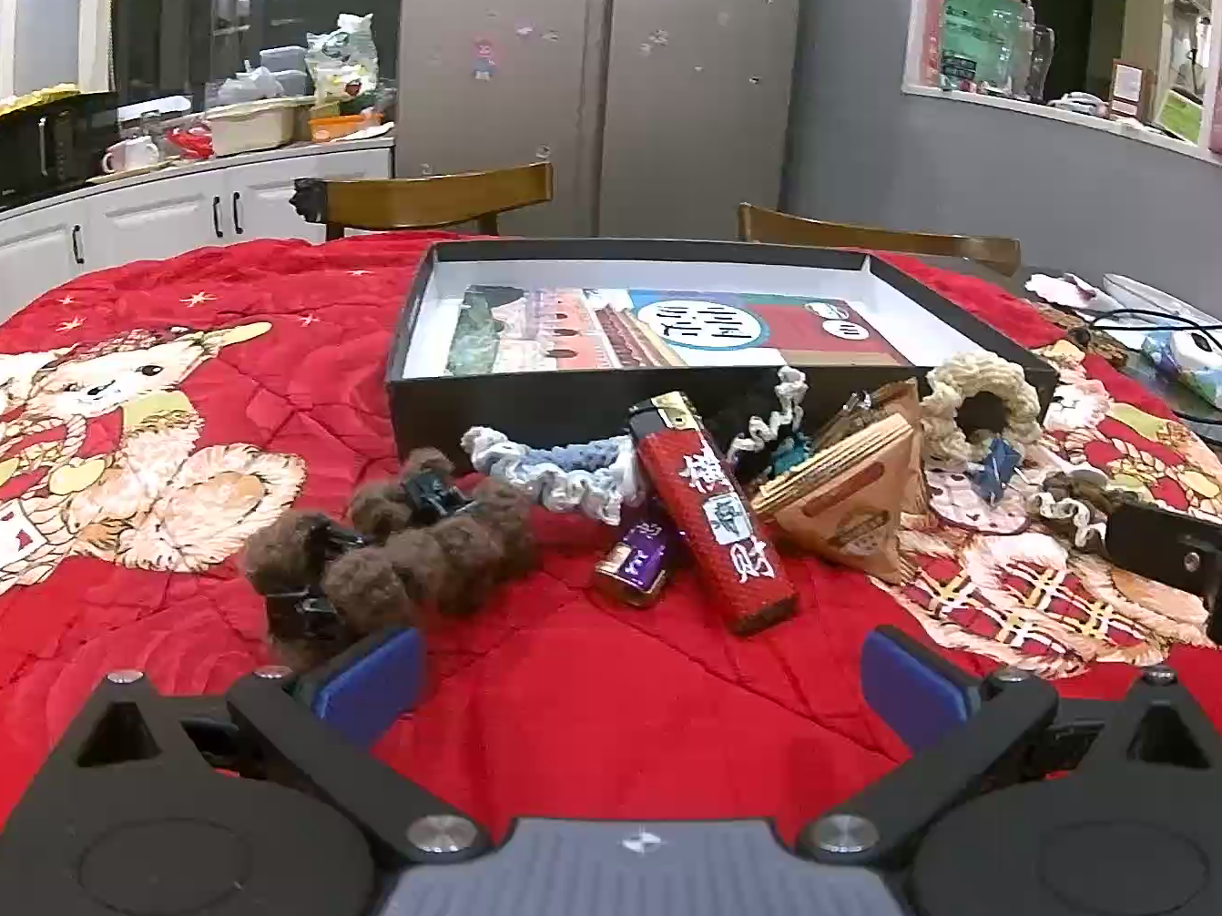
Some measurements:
Hey, can you tell me if the red rectangular lighter is wider than 1 centimeter?
Options: No | Yes
-> Yes
Going by the image alone, is the shallow black cardboard box near (536, 407) on the right or the left of the red rectangular lighter?
Options: left | right
-> left
Imagine the robot picked up the red rectangular lighter and placed it at the steel fridge near (617, 41). Would it have moved the object closer to the camera or farther from the camera?
Options: closer | farther
-> farther
Is the shallow black cardboard box near (536, 407) farther from the camera or closer to it than the steel fridge near (617, 41)?
Options: closer | farther
-> closer
Where is the steel fridge near (617, 41) vertically in the frame compared to the red rectangular lighter, up or down?
Options: down | up
-> up
To be placed on the shallow black cardboard box near (536, 407), does the steel fridge near (617, 41) have to go down or up in the frame?
Options: up | down
-> down
